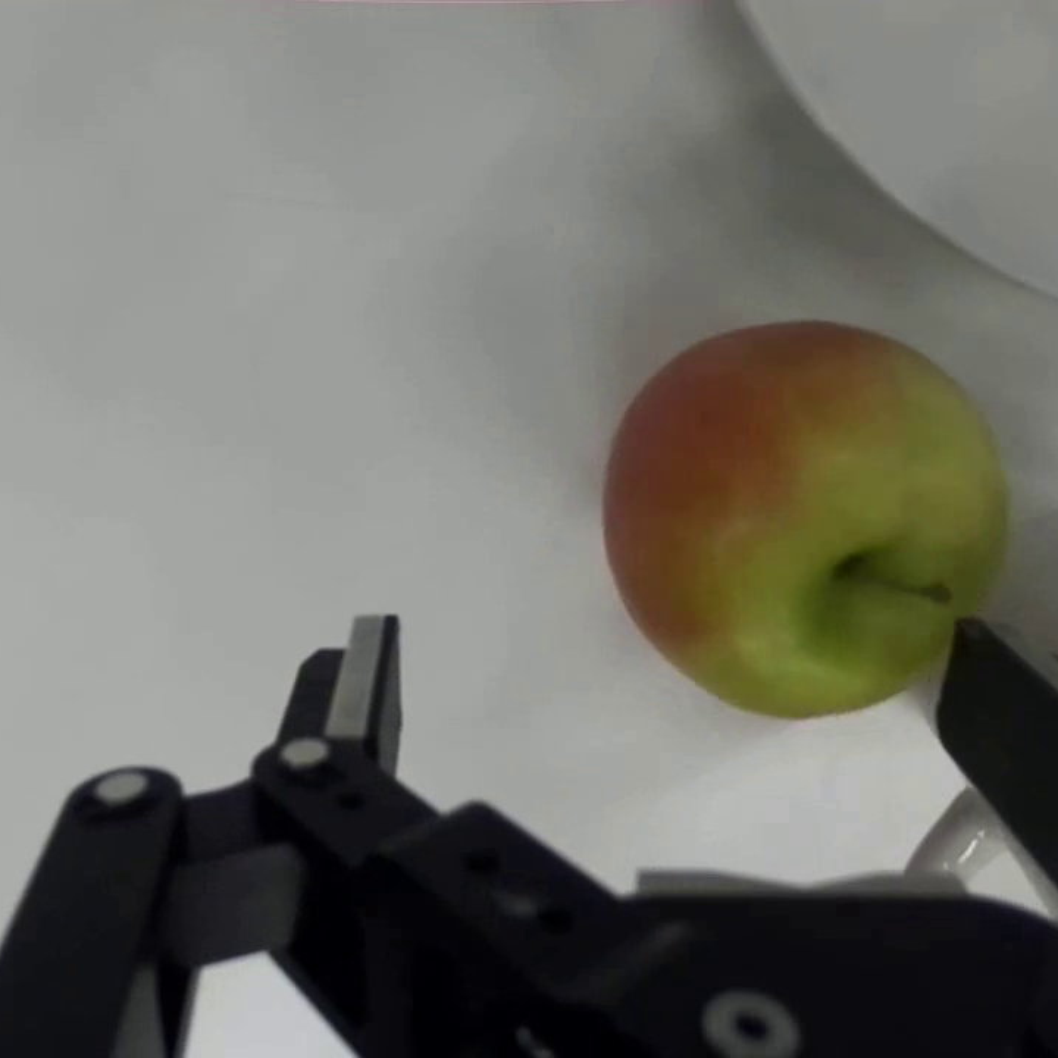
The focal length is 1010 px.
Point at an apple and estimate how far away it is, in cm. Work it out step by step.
Position in the image: (791, 515)
Endpoints: (683, 672), (916, 351)
Size in the image = √((916 − 683)² + (672 − 351)²) = 397 px
Real size ≈ 6.3 cm
Depth = focal length × real size ÷ size in the image = 1010 × 6.3 ÷ 397 = 16.0 cm
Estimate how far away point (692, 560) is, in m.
0.156
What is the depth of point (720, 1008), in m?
0.071
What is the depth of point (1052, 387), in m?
0.215
